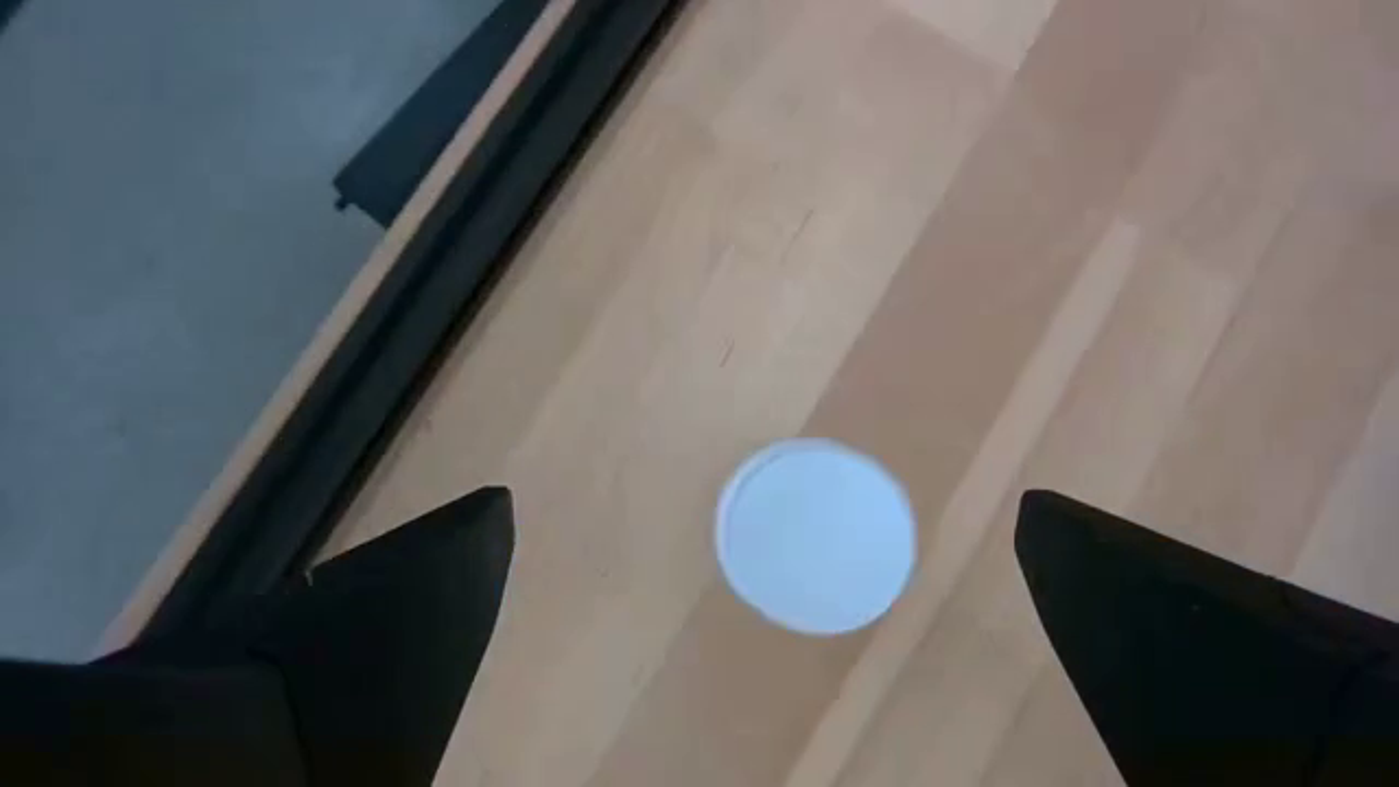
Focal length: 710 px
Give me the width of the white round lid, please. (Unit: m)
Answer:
0.04 metres
